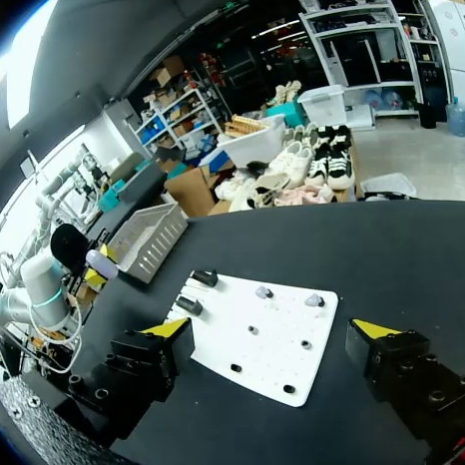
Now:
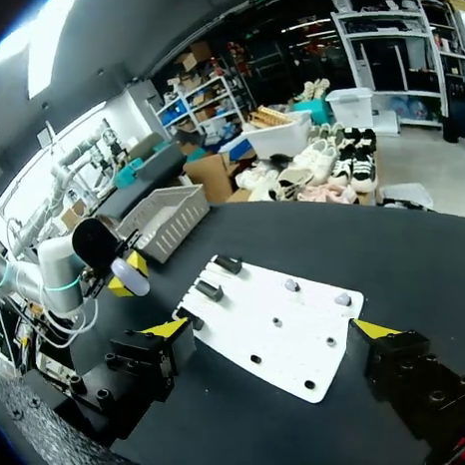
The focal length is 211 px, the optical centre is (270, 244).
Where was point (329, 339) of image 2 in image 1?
[304, 342]
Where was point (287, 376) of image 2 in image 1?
[268, 382]
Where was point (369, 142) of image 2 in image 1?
[344, 138]
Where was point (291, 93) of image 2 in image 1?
[264, 98]
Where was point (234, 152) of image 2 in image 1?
[214, 164]
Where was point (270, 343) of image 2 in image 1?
[248, 351]
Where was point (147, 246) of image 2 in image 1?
[130, 268]
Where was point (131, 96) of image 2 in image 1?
[109, 117]
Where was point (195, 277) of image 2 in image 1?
[177, 294]
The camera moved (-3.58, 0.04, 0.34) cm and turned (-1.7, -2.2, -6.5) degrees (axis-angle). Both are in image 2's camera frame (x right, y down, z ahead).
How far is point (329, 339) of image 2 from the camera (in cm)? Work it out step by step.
Same point in image 1: (304, 342)
Lens distortion: too large to triangulate
Estimated depth ≈ 23.9 cm
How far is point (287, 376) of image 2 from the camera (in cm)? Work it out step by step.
Same point in image 1: (268, 382)
Lens distortion: too large to triangulate
Estimated depth ≈ 22.4 cm
